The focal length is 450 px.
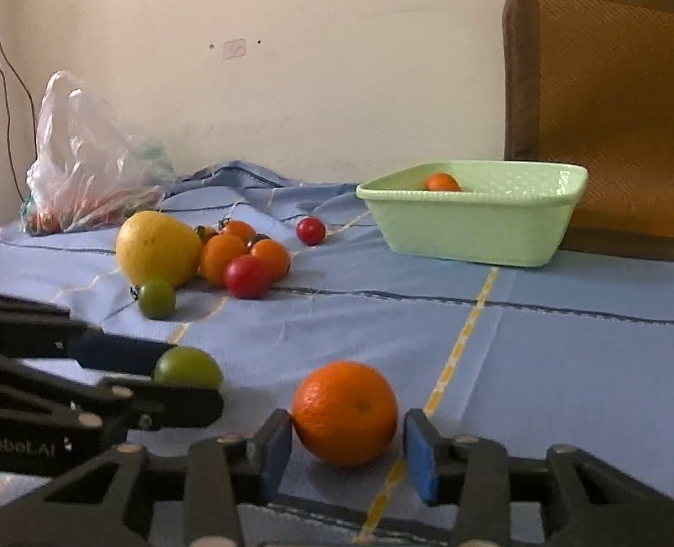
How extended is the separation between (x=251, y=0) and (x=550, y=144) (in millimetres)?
411

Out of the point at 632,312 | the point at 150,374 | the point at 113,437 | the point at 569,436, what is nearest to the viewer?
the point at 113,437

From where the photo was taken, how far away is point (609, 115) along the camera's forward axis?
0.390m

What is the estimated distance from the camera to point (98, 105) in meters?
0.522

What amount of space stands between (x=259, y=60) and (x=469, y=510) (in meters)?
0.589

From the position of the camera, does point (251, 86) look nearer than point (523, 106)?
No

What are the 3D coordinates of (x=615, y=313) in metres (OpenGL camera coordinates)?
(0.168, -0.021, -0.235)

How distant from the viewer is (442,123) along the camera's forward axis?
49.4cm

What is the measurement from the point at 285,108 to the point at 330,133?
0.229ft

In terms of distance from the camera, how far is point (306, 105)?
0.548 m

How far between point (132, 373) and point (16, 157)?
2.816 ft

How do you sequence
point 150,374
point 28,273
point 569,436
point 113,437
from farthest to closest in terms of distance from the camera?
point 28,273, point 150,374, point 569,436, point 113,437

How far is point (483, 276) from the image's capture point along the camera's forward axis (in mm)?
298

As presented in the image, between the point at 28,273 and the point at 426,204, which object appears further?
the point at 28,273

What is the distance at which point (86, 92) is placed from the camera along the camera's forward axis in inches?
19.51

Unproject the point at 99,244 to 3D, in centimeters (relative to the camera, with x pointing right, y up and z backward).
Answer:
(-26.5, 3.7, -45.6)

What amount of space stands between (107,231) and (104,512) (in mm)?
530

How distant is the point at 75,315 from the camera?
300 millimetres

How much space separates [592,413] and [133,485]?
0.572ft

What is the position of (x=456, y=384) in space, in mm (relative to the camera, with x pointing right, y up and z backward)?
(54, -49, -193)

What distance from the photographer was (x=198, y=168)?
25.55 inches

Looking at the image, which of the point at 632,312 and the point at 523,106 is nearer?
the point at 632,312

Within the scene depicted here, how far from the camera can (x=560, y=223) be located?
277 mm
